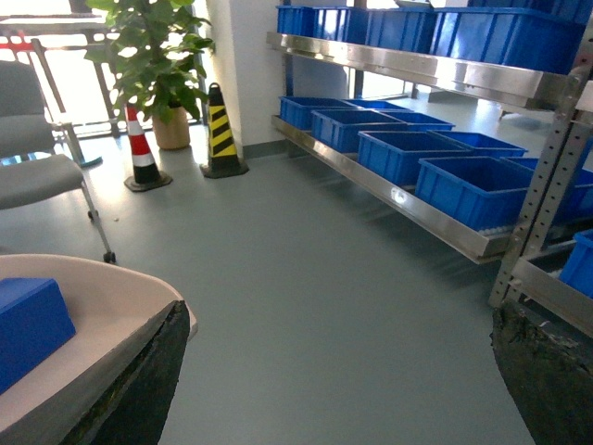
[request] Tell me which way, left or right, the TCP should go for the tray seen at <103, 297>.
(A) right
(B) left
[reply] B
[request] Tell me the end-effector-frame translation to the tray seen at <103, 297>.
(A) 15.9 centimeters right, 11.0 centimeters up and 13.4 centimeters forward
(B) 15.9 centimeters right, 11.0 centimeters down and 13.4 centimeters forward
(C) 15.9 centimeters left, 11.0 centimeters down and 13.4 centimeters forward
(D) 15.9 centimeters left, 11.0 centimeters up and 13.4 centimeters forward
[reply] C
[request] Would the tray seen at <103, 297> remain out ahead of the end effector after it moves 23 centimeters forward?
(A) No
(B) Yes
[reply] A
